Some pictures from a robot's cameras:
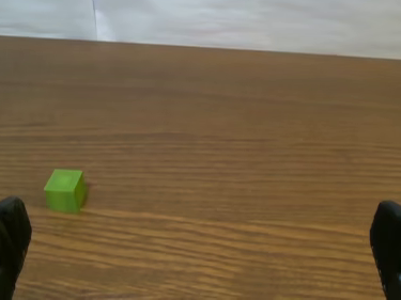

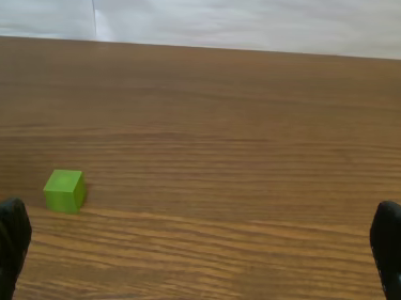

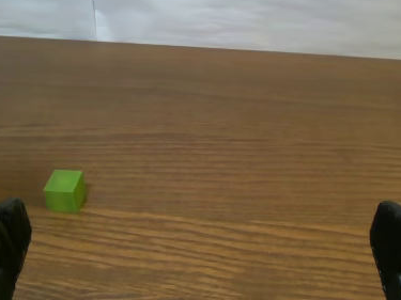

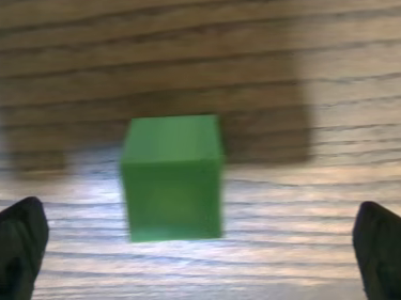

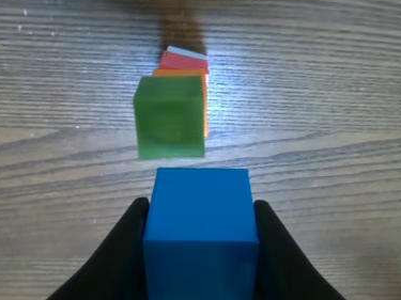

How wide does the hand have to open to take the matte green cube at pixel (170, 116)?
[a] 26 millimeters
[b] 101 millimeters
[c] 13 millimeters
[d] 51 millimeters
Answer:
a
